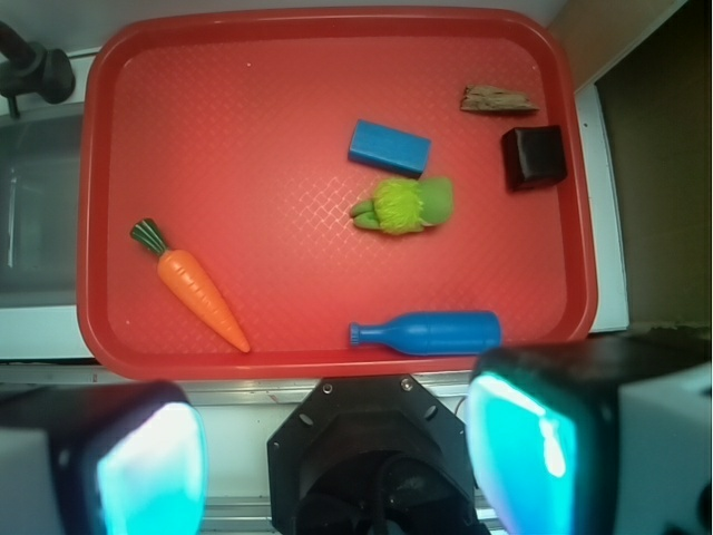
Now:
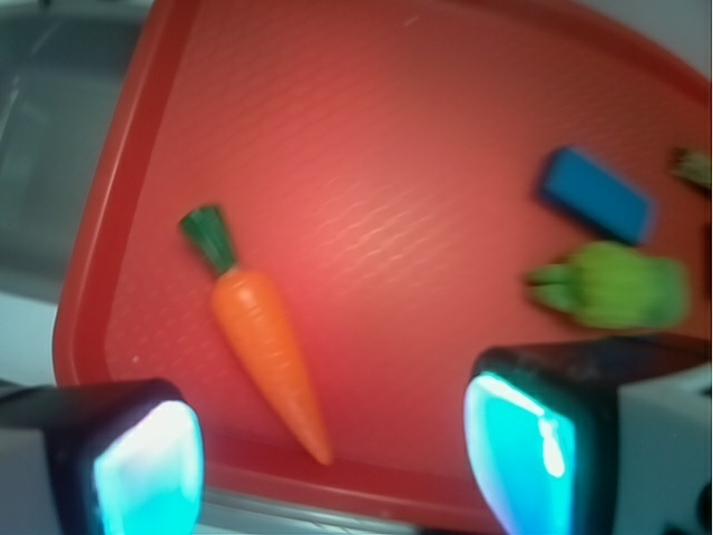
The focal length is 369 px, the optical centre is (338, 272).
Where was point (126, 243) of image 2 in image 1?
[105, 255]
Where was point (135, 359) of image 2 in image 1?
[127, 322]
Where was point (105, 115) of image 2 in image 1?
[74, 182]
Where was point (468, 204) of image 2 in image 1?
[305, 176]
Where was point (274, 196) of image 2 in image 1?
[184, 204]
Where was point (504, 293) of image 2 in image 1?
[340, 226]
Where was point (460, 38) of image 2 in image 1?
[281, 66]
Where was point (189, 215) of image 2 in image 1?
[134, 227]
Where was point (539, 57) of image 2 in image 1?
[339, 60]
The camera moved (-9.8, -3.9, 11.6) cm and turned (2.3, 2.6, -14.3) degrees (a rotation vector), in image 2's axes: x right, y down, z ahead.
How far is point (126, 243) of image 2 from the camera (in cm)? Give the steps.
In image 1: (105, 255)
Lens distortion: too large to triangulate
Estimated depth ≈ 19.0 cm
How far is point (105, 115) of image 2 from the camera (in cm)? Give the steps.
In image 1: (74, 182)
Lens distortion: too large to triangulate
Estimated depth ≈ 20.4 cm
